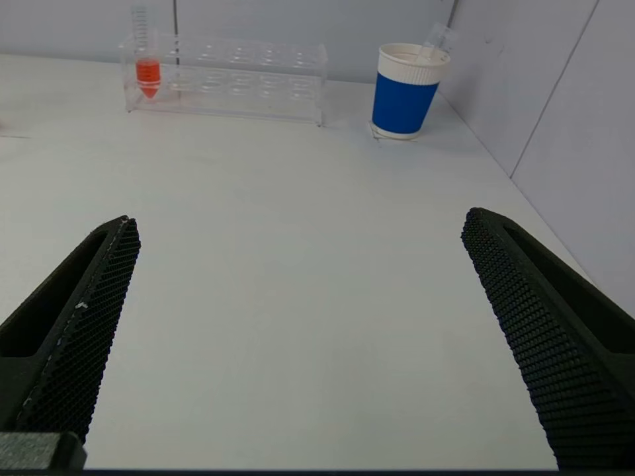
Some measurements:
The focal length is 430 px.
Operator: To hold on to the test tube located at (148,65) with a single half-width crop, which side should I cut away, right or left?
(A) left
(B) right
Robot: (B) right
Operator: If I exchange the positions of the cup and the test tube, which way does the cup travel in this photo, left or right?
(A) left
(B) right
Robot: (A) left
